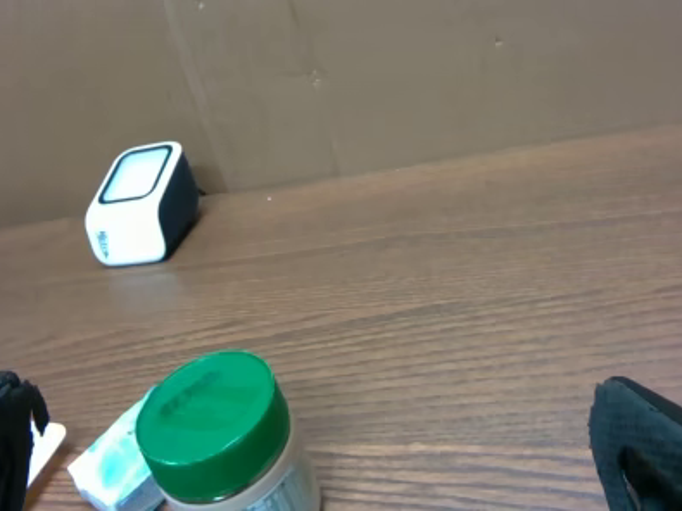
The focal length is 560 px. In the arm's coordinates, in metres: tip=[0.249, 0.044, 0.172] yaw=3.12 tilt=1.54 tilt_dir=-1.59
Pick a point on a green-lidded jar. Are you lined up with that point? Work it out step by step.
Green-lidded jar: pixel (228, 461)
Where the gripper would land if lowered vertically: below the picture
Offset right in the picture: about -0.068 m
Offset up in the picture: about 0.084 m
Picture right, in the arm's axes = (cos(yaw), sin(yaw)) = (cos(3.12), sin(3.12)) = (-1.000, 0.022)
Picture up, in the arm's axes = (-sin(yaw), cos(yaw)) = (-0.022, -1.000)
Move = offset right * picture right + offset up * picture up = -0.068 * (-1.000, 0.022) + 0.084 * (-0.022, -1.000) = (0.066, -0.085) m
Target = tip + move = (0.249, 0.044) + (0.066, -0.085) = (0.315, -0.041) m
Length of the move = sqrt(0.066^2 + (-0.085)^2) = 0.108 m
Lined up (within 0.02 m)? 0.108 >= 0.02, so no
